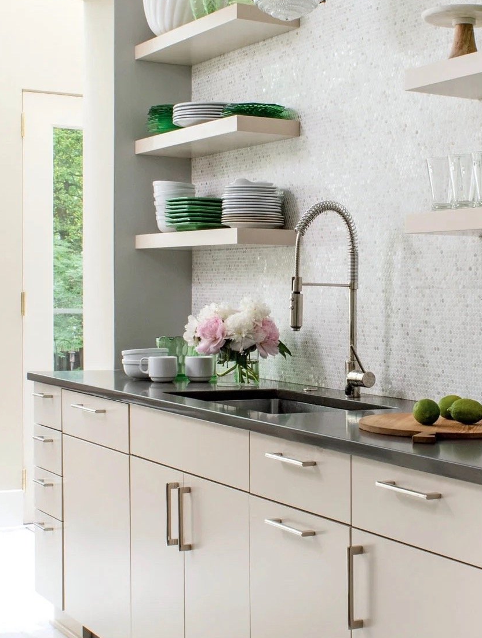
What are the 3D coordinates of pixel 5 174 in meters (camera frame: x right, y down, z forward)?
(-1.16, -0.71, 5.45)

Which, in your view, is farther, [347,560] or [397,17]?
[397,17]

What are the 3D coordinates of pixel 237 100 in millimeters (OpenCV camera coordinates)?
(-9, -785, 3934)

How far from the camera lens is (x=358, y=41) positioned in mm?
3228

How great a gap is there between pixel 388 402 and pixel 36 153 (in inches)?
124

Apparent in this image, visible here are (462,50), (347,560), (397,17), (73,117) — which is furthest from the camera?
(73,117)

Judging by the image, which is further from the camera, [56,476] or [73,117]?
[73,117]

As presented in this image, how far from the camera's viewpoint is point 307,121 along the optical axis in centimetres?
348

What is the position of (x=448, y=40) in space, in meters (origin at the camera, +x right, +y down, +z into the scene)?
(0.55, -0.74, 2.85)

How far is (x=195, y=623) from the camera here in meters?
2.75

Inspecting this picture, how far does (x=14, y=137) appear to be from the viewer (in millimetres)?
5478

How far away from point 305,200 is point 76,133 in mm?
2469

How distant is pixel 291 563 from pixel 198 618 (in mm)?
534

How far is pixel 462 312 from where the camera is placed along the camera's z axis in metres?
2.77

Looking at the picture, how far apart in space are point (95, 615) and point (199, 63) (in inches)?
83.6

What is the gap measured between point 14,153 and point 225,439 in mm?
3265

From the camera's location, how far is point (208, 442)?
269cm

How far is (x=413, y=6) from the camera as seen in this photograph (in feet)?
9.80

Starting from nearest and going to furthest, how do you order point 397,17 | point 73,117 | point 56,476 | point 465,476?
point 465,476 < point 397,17 < point 56,476 < point 73,117

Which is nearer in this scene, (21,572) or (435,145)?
(435,145)

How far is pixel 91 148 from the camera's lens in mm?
4312

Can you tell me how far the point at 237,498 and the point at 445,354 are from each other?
70 centimetres

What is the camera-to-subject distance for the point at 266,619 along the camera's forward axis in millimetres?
2416
